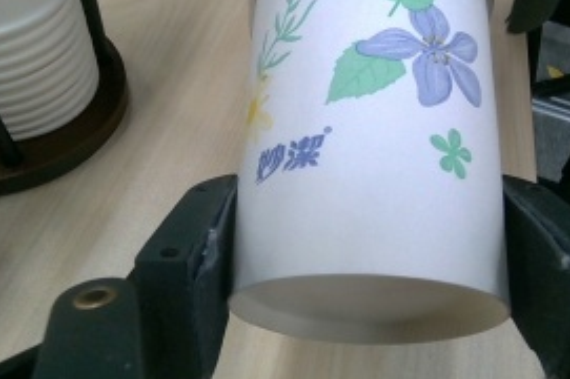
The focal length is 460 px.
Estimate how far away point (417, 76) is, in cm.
7.4
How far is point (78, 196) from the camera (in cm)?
18.9
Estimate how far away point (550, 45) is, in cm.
151.0
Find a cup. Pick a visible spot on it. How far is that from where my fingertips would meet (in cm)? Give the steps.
Where the fingertips would meet: at (359, 209), depth ≈ 11.4 cm
Cup: at (371, 249), depth ≈ 6.5 cm
Forward = object depth − fingertip depth = 6.5 − 11.4 = -4.9 cm
Right of the fingertips ≈ -0.2 cm
Down from the fingertips ≈ 0.3 cm
Distance = √(forward² + right² + down²) = √((-4.9)² + (-0.2)² + 0.3²) = 4.9 cm
